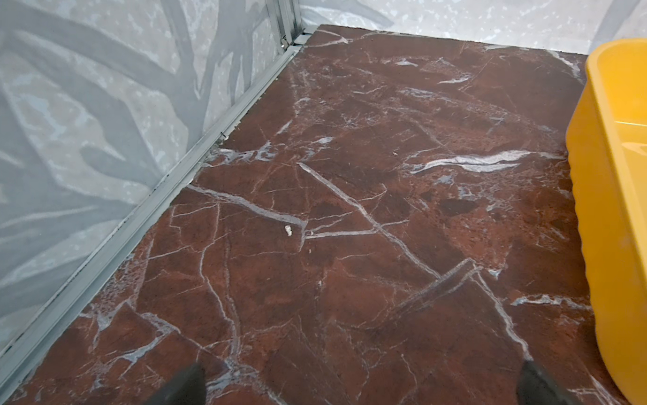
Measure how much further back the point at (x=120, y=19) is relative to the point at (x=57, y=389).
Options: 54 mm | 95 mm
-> 95 mm
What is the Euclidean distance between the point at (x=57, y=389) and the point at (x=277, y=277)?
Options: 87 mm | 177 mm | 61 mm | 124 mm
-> 124 mm
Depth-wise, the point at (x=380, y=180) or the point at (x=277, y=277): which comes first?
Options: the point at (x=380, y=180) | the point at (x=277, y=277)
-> the point at (x=277, y=277)
